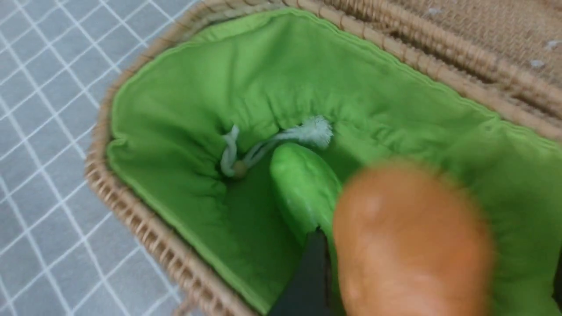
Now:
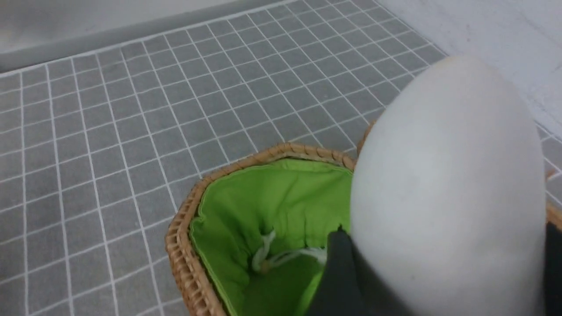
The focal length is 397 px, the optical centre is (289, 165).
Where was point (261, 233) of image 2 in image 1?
[222, 133]
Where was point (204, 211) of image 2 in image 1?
[122, 129]
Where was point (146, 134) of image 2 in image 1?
[62, 68]
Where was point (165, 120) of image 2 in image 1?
[78, 44]
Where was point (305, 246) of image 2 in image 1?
[281, 130]
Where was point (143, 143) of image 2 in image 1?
[62, 79]
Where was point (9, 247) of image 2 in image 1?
out of view
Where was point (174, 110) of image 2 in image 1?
[83, 28]
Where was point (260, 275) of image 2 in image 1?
[238, 179]
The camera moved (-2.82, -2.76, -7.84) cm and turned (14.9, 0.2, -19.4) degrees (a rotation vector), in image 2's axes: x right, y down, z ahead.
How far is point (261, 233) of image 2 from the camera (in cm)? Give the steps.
In image 1: (222, 133)
Lens distortion: small
Without the rotation = (222, 133) rotated by (-14.9, -0.2, 19.4) degrees = (217, 214)
Shift in x = 217 − 261 = -44 px
Pixels from centre = 217 − 289 = -72 px
Depth = (focal length × move right − pixels from centre × move ahead) ÷ shift = (397 × (-2.82) − (-72) × (-7.84)) ÷ (-44) = (-1119.54 − 564.48) ÷ (-44) = -1684.02 ÷ (-44) = 38.3 cm
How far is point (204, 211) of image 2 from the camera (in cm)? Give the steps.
In image 1: (122, 129)
Lens distortion: small
Without the rotation = (122, 129) rotated by (-14.9, -0.2, 19.4) degrees = (126, 177)
Shift in x = 126 − 204 = -78 px
Pixels from centre = 126 − 289 = -163 px
Depth = (focal length × move right − pixels from centre × move ahead) ÷ shift = (397 × (-2.82) − (-163) × (-7.84)) ÷ (-78) = (-1119.54 − 1277.92) ÷ (-78) = -2397.46 ÷ (-78) = 30.7 cm
